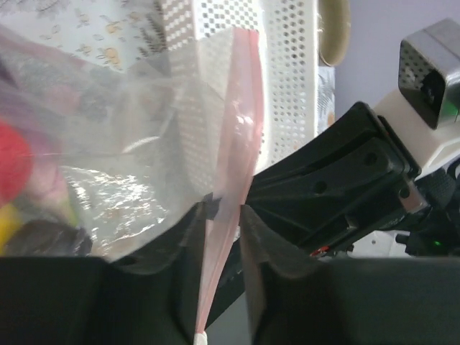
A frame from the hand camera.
The white perforated basket seen at [284, 23] is located 370 millimetres from the end effector's fingertips.
